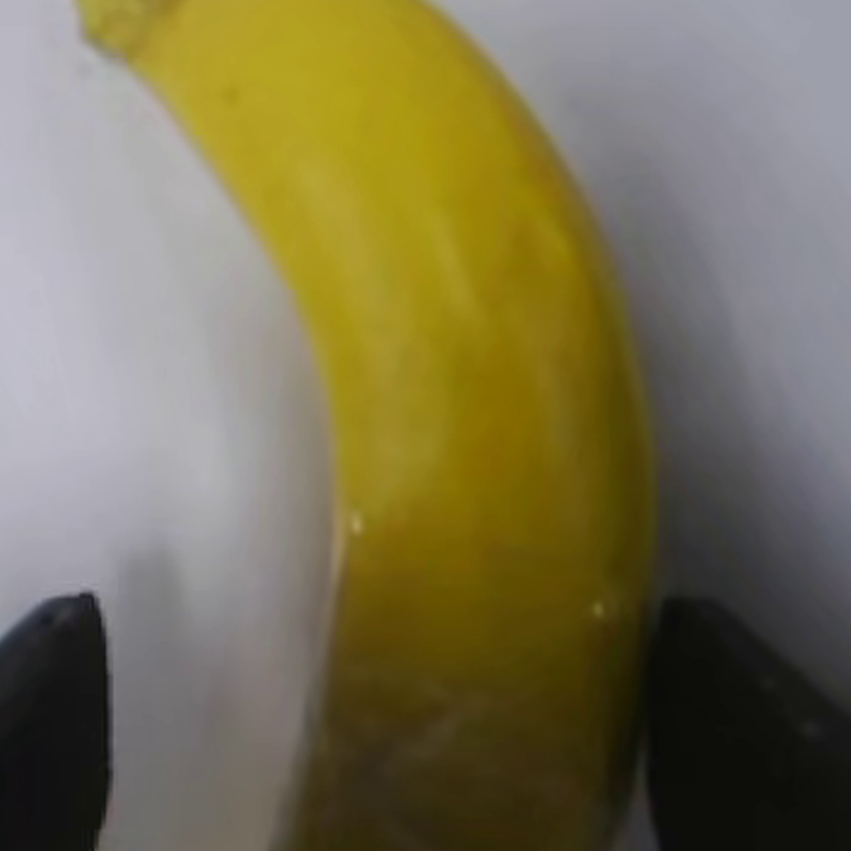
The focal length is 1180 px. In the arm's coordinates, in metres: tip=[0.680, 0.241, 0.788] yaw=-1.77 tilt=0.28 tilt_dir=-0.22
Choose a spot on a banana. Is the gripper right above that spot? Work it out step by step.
Banana: pixel (456, 524)
Spot straight below the gripper: (378, 690)
Gap right in the picture ≈ 0.006 m
Gap up in the picture ≈ 0.020 m
Picture right, in the arm's axes = (cos(yaw), sin(yaw)) = (cos(-1.77), sin(-1.77)) = (-0.198, -0.980)
Picture up, in the arm's axes = (-sin(yaw), cos(yaw)) = (0.980, -0.198)
Move = gap right × picture right + gap up × picture up = 0.006 × (-0.198, -0.980) + 0.020 × (0.980, -0.198) = (0.018, -0.010) m
New position = tip + move = (0.680, 0.241) + (0.018, -0.010) = (0.698, 0.231) m
Distance to move = √(0.018² + (-0.010)²) = 0.021 m
Lined up (within 0.02 m)? 0.021 ≥ 0.02, so no
